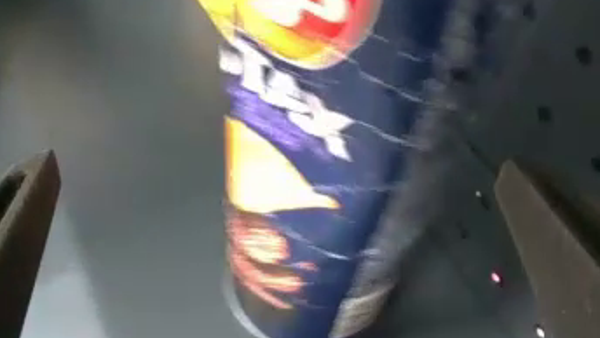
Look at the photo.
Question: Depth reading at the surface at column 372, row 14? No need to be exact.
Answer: 12 centimeters

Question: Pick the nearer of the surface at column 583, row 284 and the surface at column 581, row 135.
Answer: the surface at column 583, row 284

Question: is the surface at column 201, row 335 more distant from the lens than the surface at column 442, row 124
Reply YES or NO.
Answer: YES

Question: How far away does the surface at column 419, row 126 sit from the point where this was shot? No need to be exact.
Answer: 14 centimeters

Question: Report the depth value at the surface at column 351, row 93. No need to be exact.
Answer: 14 centimeters

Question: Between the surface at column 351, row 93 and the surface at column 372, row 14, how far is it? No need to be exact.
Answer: 2 centimeters

